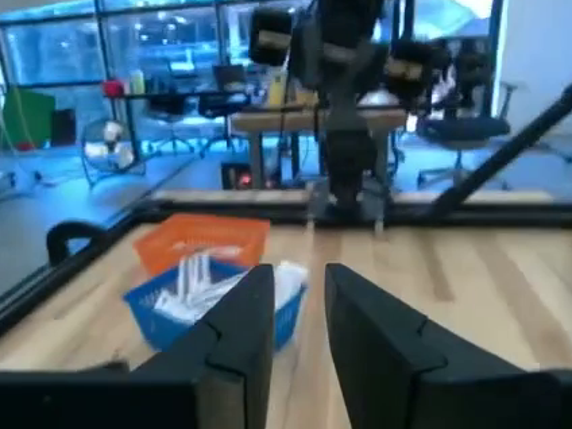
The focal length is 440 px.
(1) Order pixel (x=432, y=315) and pixel (x=223, y=305) by distance to the camera: which is closest?
A: pixel (x=432, y=315) B: pixel (x=223, y=305)
Solution: B
(2) Estimate depth: pixel (x=404, y=331).
A: 11.0cm B: 3.1cm C: 4.7cm D: 7.2cm
Solution: D
(3) At what distance from the camera does pixel (x=499, y=45) appear?
A: 222.4cm B: 362.9cm C: 136.2cm D: 592.3cm
Solution: B
(4) What distance separates pixel (x=329, y=27) from pixel (x=367, y=19)?
A: 2.5cm B: 5.6cm C: 8.5cm D: 3.7cm
Solution: D
(5) Let me check the distance from pixel (x=404, y=331) to pixel (x=499, y=45).
A: 419.3cm B: 211.7cm
Solution: A
